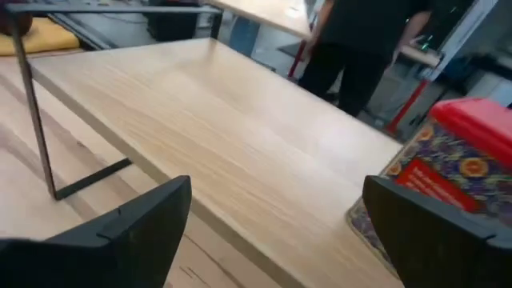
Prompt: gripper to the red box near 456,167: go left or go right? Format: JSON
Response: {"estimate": "right"}

